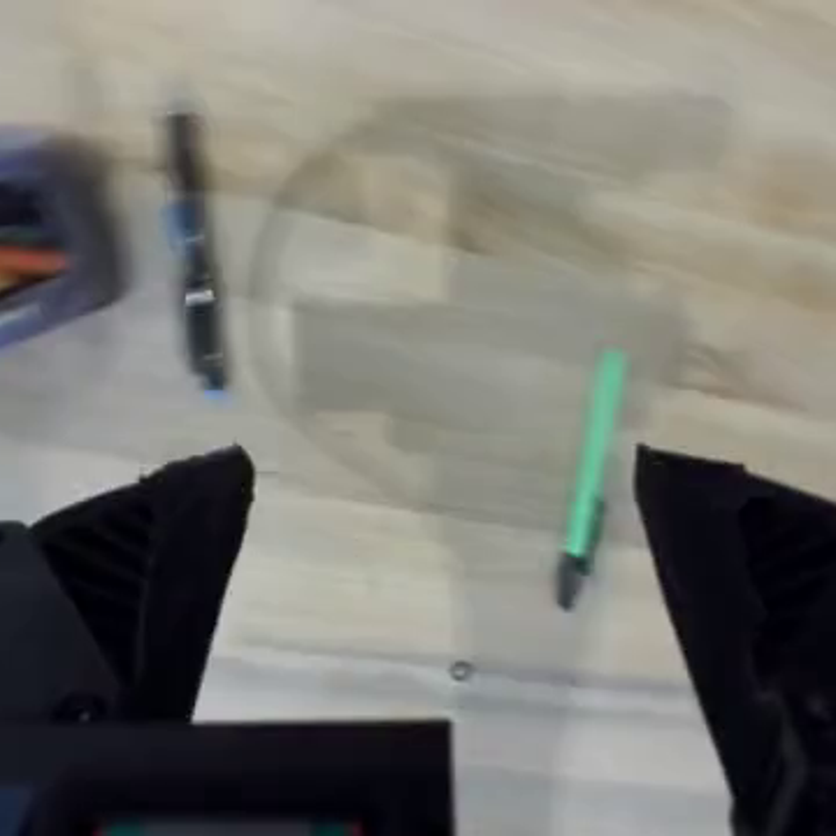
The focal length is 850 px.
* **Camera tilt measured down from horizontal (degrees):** 75°
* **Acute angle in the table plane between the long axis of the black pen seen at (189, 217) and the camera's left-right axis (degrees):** 87°
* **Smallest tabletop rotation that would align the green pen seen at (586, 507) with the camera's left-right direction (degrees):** 82°
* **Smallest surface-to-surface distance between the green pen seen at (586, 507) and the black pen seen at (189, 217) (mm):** 182 mm
